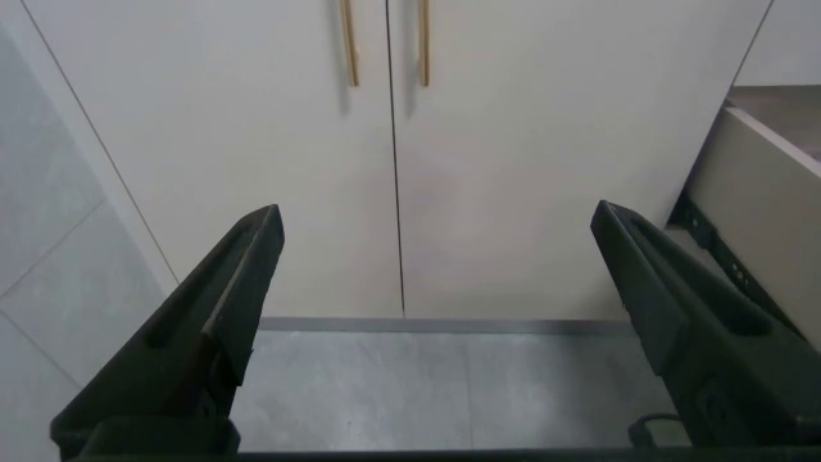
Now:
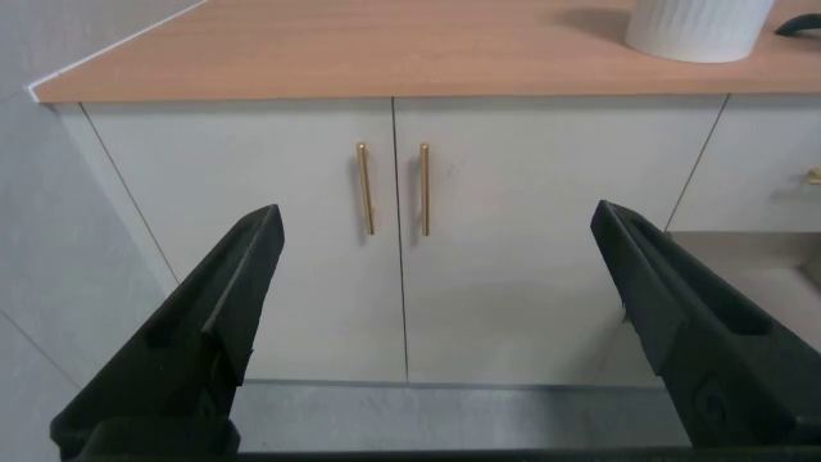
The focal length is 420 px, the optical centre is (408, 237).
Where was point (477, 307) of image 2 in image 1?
[488, 209]
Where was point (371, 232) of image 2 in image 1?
[355, 86]
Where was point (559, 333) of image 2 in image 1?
[585, 246]
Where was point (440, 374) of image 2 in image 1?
[442, 307]
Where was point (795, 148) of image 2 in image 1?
out of view
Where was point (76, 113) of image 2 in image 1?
out of view
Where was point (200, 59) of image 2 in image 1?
out of view
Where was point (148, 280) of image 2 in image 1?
[85, 169]
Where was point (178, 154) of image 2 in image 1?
out of view
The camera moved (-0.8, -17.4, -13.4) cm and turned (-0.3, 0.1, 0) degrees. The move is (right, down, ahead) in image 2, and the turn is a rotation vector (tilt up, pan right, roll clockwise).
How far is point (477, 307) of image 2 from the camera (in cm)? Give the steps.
In image 1: (488, 209)
Lens distortion: small
Without the rotation = (488, 209) rotated by (0.3, -0.1, 0) degrees = (487, 207)
Disparity in y = 207 - 307 = -100 px
Pixels from centre = 207 - 237 = -30 px
Depth = (focal length × move down - pixels from centre × move ahead) / disparity = (420 × (-17.4) - (-30) × (-13.4)) / (-100) = (-7308 - 402) / (-100) = -7710 / (-100) = 77.1 cm
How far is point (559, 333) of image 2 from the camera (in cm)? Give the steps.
In image 1: (585, 246)
Lens distortion: small
Without the rotation = (585, 246) rotated by (0.3, -0.1, 0) degrees = (584, 244)
Disparity in y = 244 - 333 = -89 px
Pixels from centre = 244 - 237 = 7 px
Depth = (focal length × move down - pixels from centre × move ahead) / disparity = (420 × (-17.4) - 7 × (-13.4)) / (-89) = (-7308 - (-93.8)) / (-89) = -7214.2 / (-89) = 81.1 cm
